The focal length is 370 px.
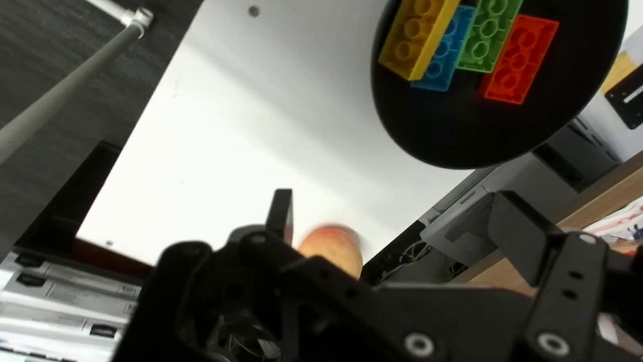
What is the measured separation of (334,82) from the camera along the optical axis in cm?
31.8

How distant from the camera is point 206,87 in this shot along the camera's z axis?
12.32 inches

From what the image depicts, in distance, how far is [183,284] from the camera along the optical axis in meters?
0.092

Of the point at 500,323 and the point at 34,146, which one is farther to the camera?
the point at 34,146

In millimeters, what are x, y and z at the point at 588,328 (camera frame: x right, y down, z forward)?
(51, 28, 71)

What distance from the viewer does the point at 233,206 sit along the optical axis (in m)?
0.390

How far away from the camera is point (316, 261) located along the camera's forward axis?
0.095m

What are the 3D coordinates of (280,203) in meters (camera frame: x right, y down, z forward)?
(-0.016, 0.008, 0.140)

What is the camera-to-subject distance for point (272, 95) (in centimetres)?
32.1

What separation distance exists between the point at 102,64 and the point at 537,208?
3.814 ft

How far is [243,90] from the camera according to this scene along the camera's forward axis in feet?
1.040

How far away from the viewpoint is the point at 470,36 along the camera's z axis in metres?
0.272

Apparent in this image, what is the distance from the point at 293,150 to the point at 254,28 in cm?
11.4

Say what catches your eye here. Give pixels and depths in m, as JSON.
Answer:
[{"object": "green block", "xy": [487, 37], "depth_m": 0.270}, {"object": "yellow block", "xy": [414, 37], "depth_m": 0.250}, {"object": "red block", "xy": [522, 57], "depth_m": 0.276}, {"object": "blue block", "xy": [444, 55], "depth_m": 0.271}]

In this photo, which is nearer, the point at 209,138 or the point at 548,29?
the point at 548,29

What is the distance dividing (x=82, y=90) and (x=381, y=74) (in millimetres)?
1087

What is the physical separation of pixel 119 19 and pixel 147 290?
3.467ft
